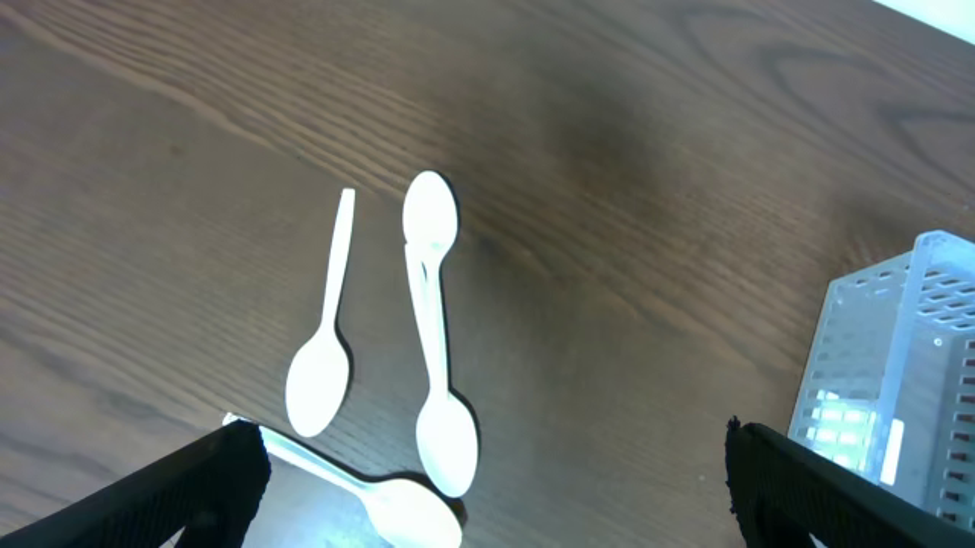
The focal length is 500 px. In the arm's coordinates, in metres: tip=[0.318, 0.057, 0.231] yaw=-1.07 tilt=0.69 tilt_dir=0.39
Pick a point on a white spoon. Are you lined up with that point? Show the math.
White spoon: pixel (316, 385)
Spot straight below the gripper: (453, 408)
Offset right in the image: about -0.090 m
Offset up in the image: about 0.013 m
Image right, in the arm's axes = (cos(yaw), sin(yaw)) = (cos(-1.07), sin(-1.07)) = (0.480, -0.877)
Image up, in the arm's axes = (-sin(yaw), cos(yaw)) = (0.877, 0.480)
Move = offset right * image right + offset up * image up = -0.090 * (0.480, -0.877) + 0.013 * (0.877, 0.480) = (-0.032, 0.085) m
New position = tip + move = (0.318, 0.057) + (-0.032, 0.085) = (0.286, 0.142) m
Distance to move = sqrt((-0.032)^2 + 0.085^2) = 0.091 m
Lined up (within 0.02 m)? 0.091 >= 0.02, so no
